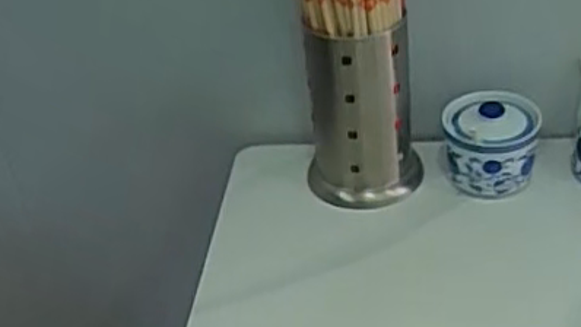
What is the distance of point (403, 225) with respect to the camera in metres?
0.84

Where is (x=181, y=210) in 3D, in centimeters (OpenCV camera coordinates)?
(-12.3, 5.5, 99.4)

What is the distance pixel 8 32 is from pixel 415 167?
1.621ft

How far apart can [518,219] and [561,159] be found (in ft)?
0.31

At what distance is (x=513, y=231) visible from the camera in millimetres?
805

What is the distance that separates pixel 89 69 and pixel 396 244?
40.1 centimetres

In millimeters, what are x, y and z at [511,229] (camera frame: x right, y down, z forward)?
(213, 64, 809)

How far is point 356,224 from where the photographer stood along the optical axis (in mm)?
849

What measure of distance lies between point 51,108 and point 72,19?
112 millimetres

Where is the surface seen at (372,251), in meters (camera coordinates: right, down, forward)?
(0.079, 0.084, 0.809)

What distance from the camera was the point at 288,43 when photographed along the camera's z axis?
0.80m

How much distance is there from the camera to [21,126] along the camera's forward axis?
3.365ft

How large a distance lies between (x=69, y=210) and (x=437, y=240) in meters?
0.47

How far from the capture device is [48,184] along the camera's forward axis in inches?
41.02

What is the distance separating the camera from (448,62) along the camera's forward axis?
118.3 cm

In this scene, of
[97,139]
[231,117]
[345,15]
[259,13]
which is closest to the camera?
[345,15]

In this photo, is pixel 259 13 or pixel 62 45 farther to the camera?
pixel 62 45

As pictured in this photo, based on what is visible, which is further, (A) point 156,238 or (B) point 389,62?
(A) point 156,238

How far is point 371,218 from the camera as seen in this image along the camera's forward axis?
2.780ft

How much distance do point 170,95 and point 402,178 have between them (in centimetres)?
27.1

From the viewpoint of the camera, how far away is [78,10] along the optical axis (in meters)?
0.96

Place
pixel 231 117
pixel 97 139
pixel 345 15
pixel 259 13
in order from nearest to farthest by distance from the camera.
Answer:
pixel 345 15, pixel 259 13, pixel 231 117, pixel 97 139
